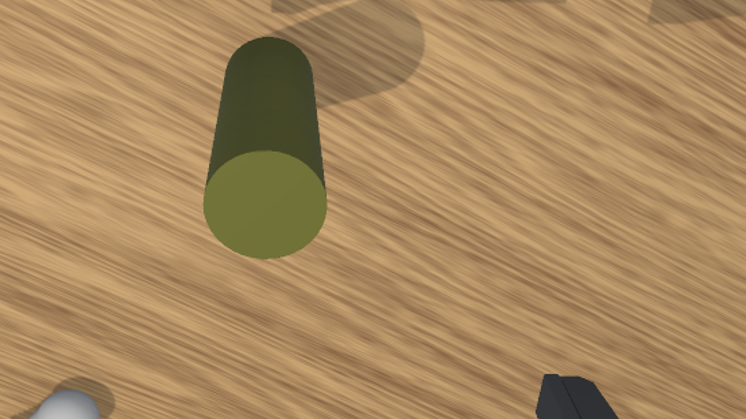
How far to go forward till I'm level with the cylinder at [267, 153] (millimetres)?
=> 52
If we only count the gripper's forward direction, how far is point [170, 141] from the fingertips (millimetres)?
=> 122
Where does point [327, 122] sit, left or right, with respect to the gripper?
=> right
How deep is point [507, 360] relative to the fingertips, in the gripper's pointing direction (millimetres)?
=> 121
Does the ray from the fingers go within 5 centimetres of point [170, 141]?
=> Yes.
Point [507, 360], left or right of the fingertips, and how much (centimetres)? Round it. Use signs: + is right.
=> 8
